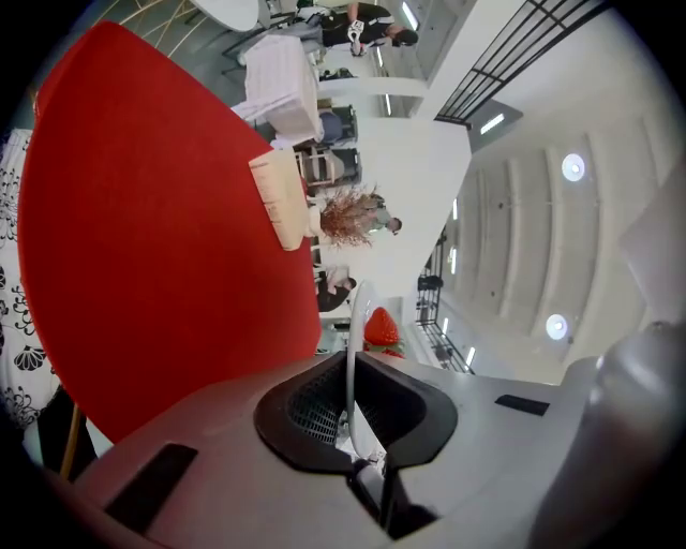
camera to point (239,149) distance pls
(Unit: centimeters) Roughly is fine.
21 centimeters
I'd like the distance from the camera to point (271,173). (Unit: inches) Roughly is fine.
10 inches
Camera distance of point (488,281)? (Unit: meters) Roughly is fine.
4.40 meters
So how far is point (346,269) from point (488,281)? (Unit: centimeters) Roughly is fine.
484 centimeters
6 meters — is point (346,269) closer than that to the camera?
yes
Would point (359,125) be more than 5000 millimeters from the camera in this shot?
no
